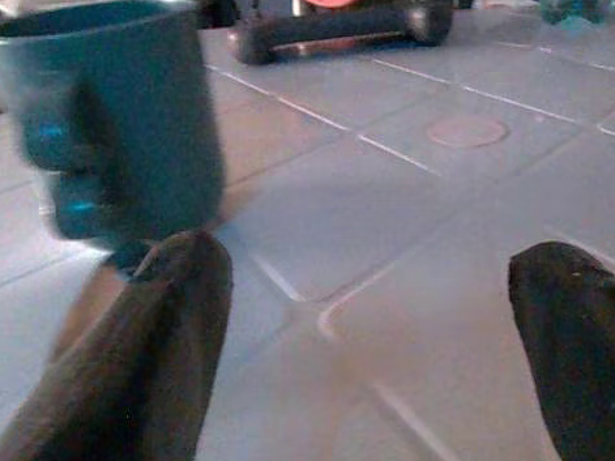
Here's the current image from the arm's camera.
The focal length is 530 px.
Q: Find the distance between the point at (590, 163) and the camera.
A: 23.6cm
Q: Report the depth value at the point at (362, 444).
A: 12.7cm
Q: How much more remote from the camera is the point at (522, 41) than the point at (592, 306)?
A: 35.5cm
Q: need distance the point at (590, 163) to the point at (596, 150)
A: 1.6cm
